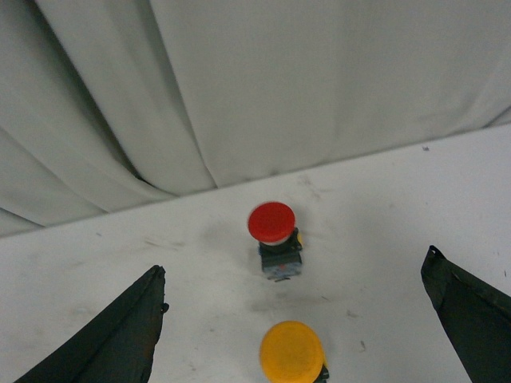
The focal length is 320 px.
Straight-line distance, gripper fingertips to the yellow button?
A. 17.2 inches
B. 4.4 inches
C. 8.7 inches
B
